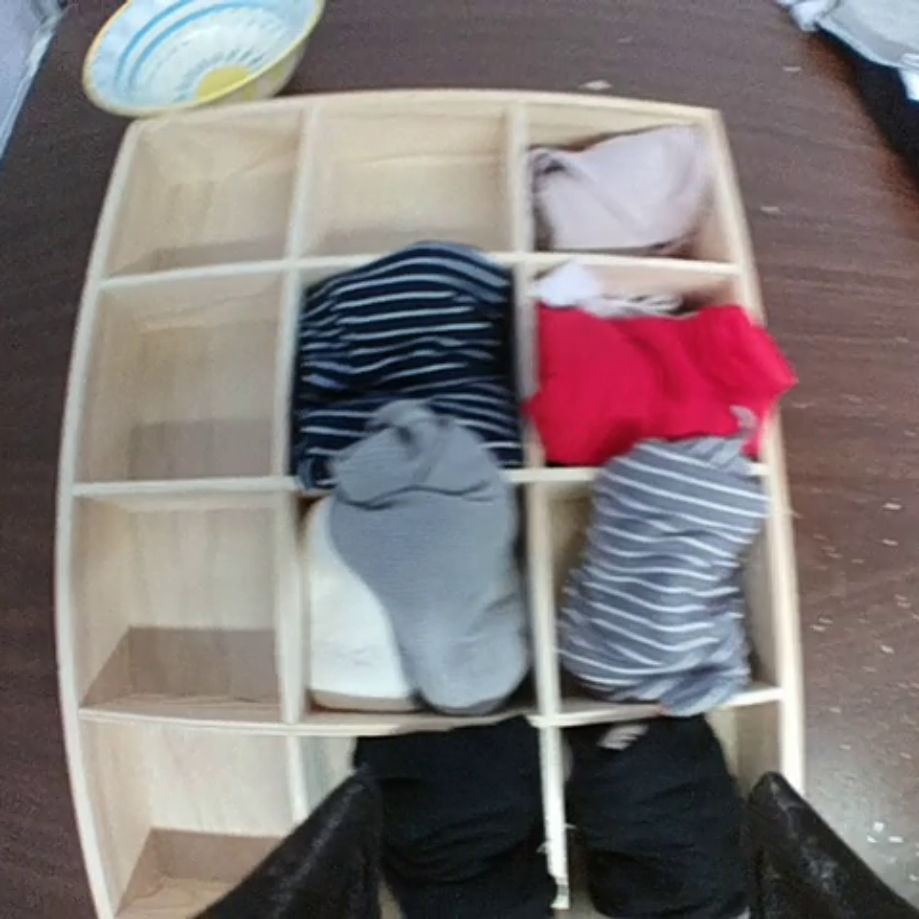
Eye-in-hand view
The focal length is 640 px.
Report the horizontal and vertical correction that brings the gripper in line with the small blue-and-yellow bowl at (203, 48). Answer in mm. Number only. Positive means right and up. -186, 183
Report the horizontal and vertical correction that brings the gripper in line with the wooden organizer at (98, 326). Answer in mm. Number only. Count right and up as positive. -181, 55
For alignment with the grey roll at (433, 575), is a rightward move of the end effector required? Answer yes or no. no
What advance is still needed to bring the fingertips level with the wooden organizer at (98, 326), in mm? Number only. 143
The small blue-and-yellow bowl at (203, 48) is how far from the camera, in mm? Number only. 246
